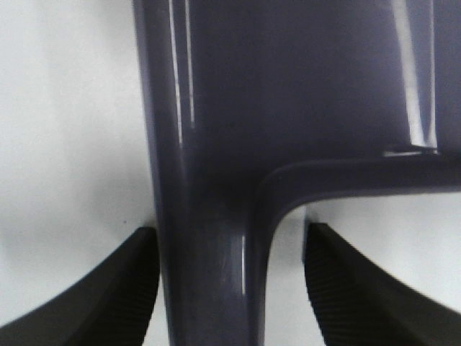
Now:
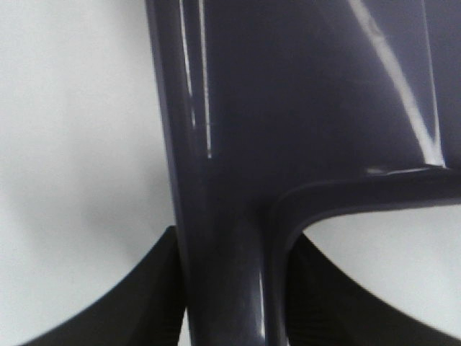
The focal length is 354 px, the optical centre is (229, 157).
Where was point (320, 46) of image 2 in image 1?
out of view
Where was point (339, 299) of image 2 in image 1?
on the gripper
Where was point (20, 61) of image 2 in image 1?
out of view
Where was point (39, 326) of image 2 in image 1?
out of view
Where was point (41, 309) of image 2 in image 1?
out of view
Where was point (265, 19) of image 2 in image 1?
out of view
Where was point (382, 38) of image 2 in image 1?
out of view
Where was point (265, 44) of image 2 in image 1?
out of view
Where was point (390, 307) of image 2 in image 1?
on the gripper
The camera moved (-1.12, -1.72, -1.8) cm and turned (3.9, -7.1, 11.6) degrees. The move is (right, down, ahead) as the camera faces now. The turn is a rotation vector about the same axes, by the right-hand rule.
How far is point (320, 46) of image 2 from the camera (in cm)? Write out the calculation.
Match in image 1: out of view, so can't triangulate
Estimated depth ≈ 11.8 cm
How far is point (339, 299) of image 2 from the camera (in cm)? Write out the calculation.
Match in image 1: it moves with the camera, so can't triangulate
Estimated depth ≈ 7.5 cm
